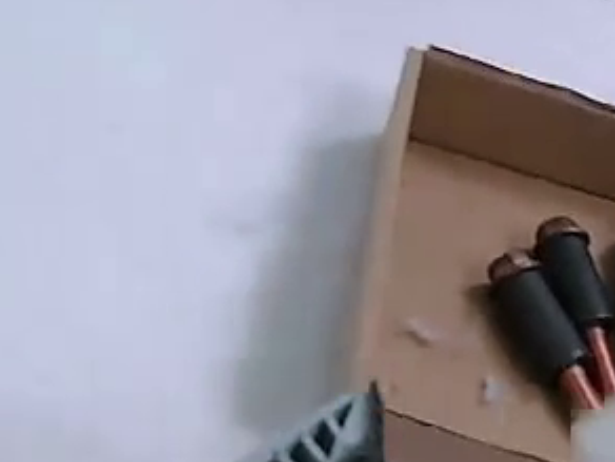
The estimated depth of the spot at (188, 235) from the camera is 32 centimetres.
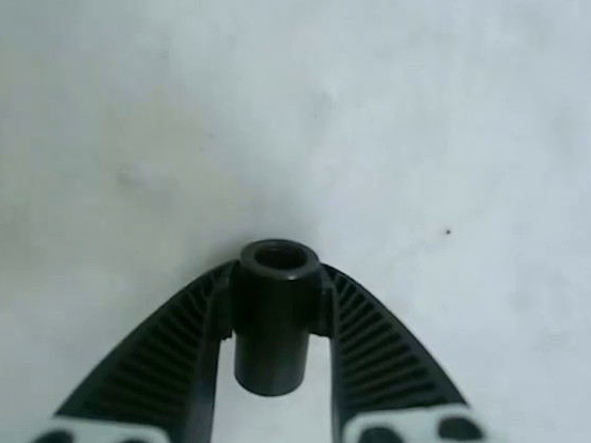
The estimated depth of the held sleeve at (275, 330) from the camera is 12 centimetres.
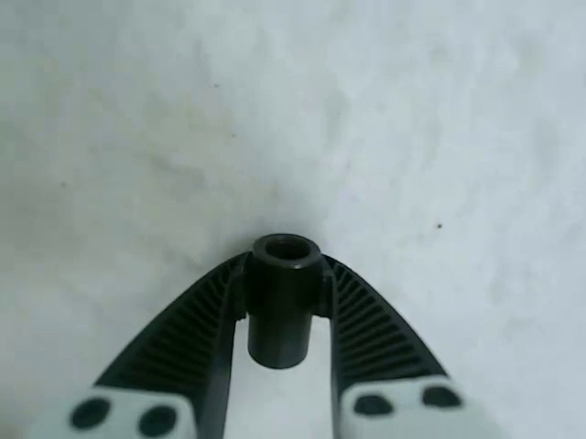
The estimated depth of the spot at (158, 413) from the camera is 7 centimetres.
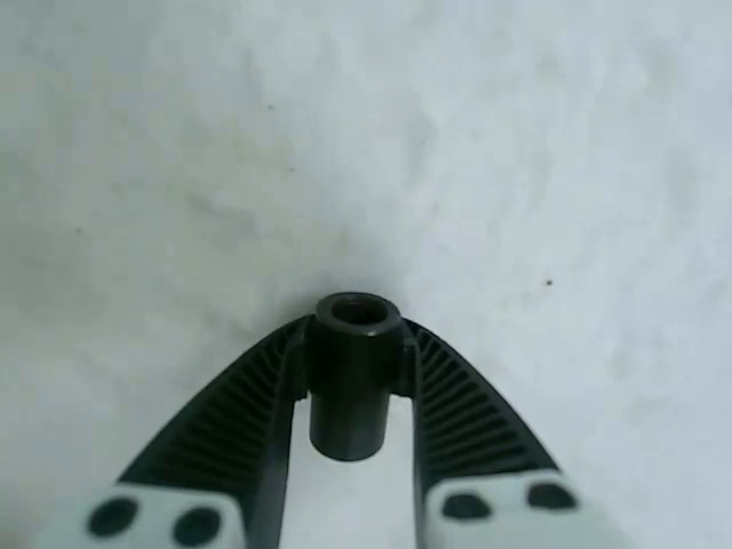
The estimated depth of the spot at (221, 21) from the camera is 11 centimetres.
